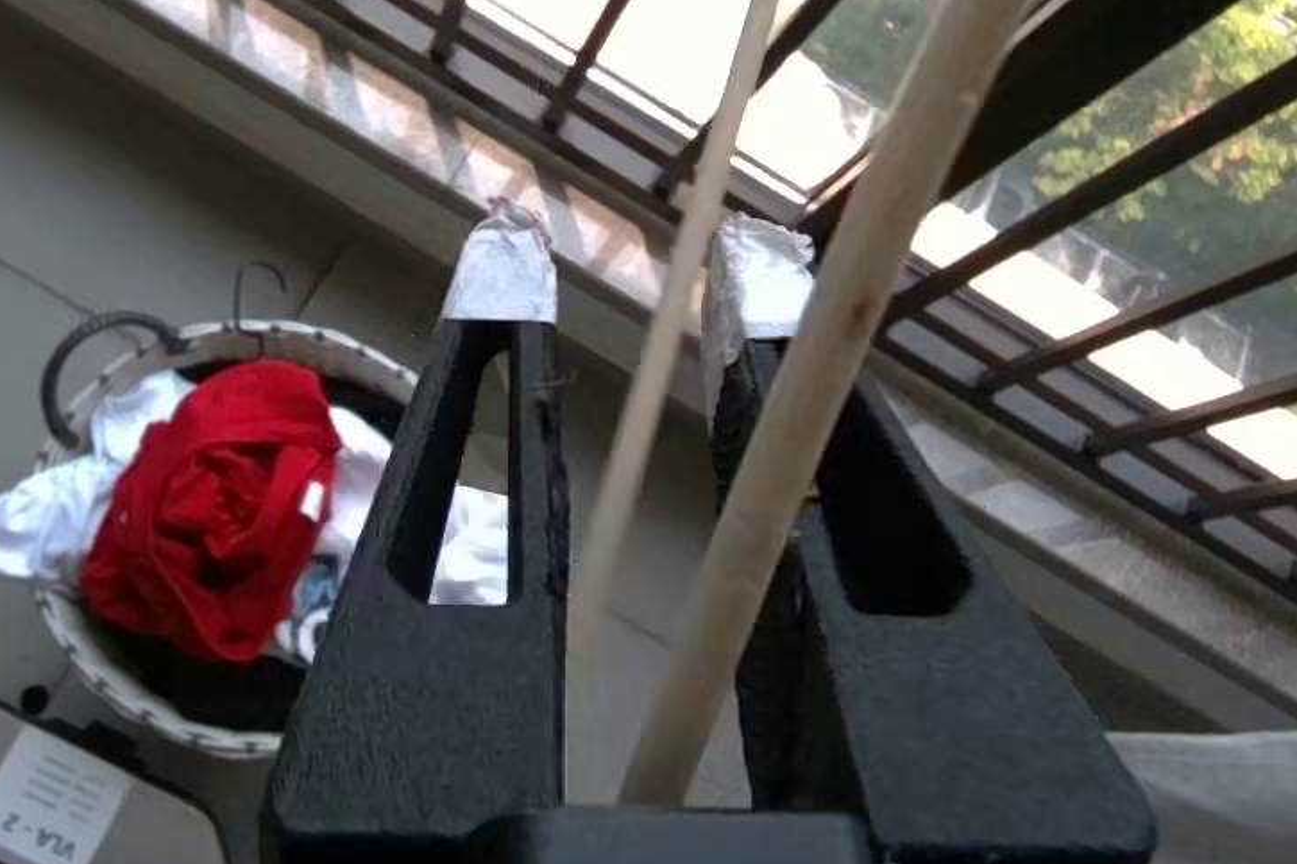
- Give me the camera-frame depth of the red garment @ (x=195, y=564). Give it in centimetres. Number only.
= 83.7
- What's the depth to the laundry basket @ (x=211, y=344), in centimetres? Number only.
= 98.8
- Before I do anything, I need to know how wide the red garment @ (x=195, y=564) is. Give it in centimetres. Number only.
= 14.5
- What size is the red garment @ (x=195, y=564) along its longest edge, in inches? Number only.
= 8.6
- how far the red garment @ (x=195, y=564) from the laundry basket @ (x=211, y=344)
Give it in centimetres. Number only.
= 21.6
